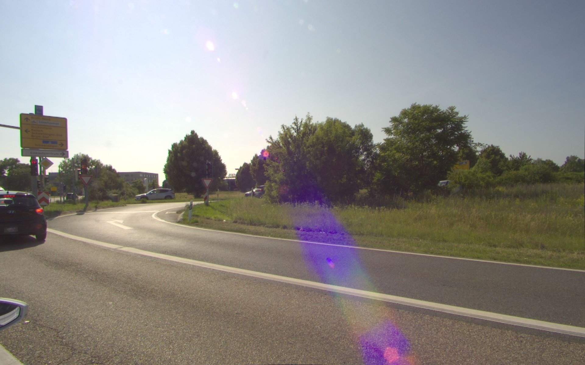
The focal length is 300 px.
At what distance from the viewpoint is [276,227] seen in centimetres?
1235

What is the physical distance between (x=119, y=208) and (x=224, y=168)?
2718 centimetres

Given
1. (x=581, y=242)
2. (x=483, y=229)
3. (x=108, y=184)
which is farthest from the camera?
(x=108, y=184)

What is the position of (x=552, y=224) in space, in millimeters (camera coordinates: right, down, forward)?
(8919, 1197, 10280)

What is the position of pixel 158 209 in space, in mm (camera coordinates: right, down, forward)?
(-9243, 1400, 20624)

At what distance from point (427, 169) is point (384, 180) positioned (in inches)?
228

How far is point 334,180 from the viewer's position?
25891 mm

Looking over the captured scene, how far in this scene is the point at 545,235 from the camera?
9.58m

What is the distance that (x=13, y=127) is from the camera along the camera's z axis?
19.8 meters

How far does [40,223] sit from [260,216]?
767 cm

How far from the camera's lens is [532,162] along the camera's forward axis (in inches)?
2052

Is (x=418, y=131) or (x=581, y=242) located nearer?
(x=581, y=242)

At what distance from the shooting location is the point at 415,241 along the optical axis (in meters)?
9.12

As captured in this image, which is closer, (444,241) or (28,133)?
(444,241)

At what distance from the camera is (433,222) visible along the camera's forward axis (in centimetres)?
1165

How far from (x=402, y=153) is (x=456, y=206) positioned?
11919 millimetres

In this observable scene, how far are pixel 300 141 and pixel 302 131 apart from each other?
158 centimetres

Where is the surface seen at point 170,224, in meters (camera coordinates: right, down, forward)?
(-5.35, 1.55, 13.10)

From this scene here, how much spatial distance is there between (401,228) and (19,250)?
434 inches

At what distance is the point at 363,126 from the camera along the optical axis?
101ft

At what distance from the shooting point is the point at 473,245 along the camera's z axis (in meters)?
8.36

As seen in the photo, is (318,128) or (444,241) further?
(318,128)

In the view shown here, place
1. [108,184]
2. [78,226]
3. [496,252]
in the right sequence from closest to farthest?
1. [496,252]
2. [78,226]
3. [108,184]
